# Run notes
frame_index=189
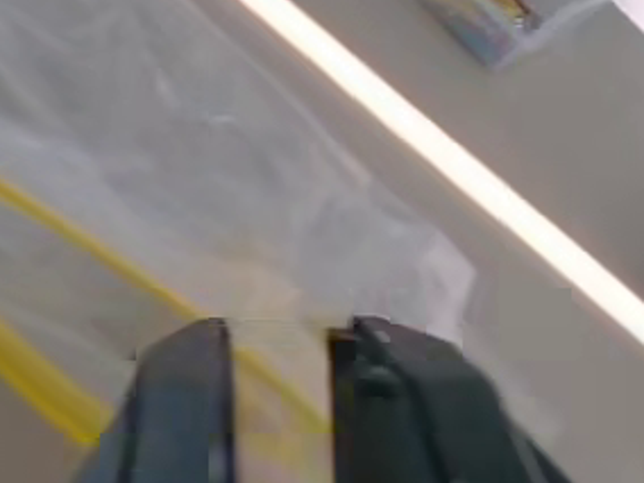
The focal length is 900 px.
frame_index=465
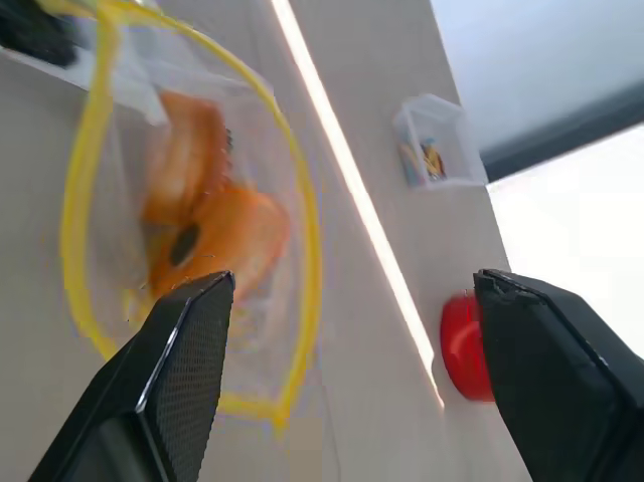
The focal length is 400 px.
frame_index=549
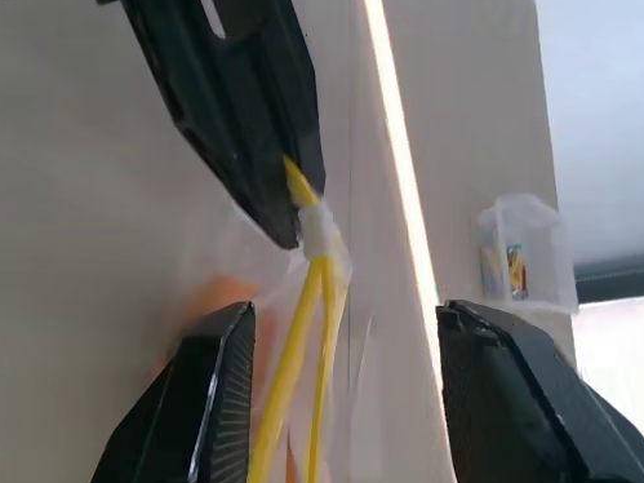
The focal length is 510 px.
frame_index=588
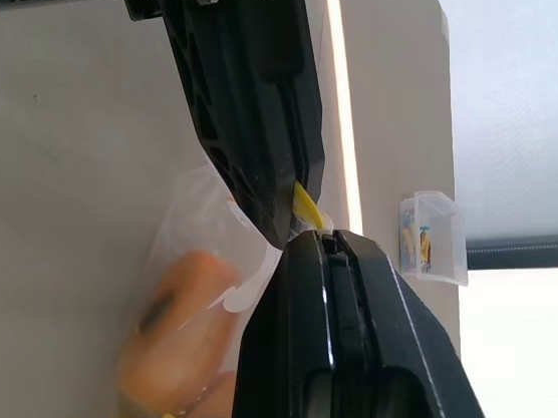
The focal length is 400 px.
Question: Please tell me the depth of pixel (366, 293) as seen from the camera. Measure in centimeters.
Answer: 6.5 cm

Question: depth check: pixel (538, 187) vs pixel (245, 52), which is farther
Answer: pixel (538, 187)

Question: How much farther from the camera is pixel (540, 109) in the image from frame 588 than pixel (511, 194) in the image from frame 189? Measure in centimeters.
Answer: 45.5 cm

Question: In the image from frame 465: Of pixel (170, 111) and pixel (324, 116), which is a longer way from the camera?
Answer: pixel (324, 116)

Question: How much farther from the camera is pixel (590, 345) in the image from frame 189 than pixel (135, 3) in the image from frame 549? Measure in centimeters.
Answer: 26.2 cm

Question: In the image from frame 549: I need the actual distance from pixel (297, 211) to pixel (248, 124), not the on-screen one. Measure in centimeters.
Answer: 2.5 cm

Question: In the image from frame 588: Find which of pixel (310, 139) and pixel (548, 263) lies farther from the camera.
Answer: pixel (548, 263)

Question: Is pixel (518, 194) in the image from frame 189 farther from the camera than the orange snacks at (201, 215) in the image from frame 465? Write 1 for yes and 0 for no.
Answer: 1

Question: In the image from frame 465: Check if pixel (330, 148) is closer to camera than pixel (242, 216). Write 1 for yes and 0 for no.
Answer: 0

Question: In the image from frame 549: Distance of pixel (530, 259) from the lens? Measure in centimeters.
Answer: 53.3 cm

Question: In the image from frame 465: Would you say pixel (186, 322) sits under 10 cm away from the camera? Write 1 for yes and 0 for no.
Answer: 1

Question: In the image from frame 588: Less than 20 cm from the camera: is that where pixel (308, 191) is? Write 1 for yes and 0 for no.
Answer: 1

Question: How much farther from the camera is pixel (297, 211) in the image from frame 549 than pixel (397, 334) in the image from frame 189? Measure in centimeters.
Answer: 3.9 cm

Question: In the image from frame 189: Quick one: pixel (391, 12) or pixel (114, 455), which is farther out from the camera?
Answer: pixel (391, 12)

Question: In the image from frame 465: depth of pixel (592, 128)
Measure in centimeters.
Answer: 75.4 cm

